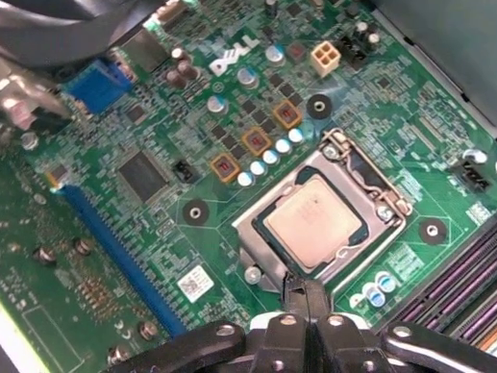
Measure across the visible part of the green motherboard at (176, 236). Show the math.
Actual span: about 17.9 cm
Edges: (32, 342), (417, 62)
Span in pixels = sqrt((417 - 32)^2 + (342 - 62)^2) = 476 px
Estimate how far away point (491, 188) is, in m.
0.170
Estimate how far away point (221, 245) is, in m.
0.170
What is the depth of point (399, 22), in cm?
18.6
